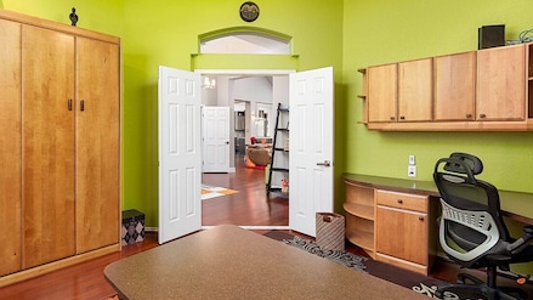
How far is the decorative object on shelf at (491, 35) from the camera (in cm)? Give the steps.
Opposite edges: (477, 37), (505, 37)
Real size ≈ 24.7 cm
Size in pixels = 505 − 477 = 28 px
Focal length ≈ 310 px
Distance = focal length × real size ÷ size in pixels = 310 × 24.7 ÷ 28 = 273.5 cm
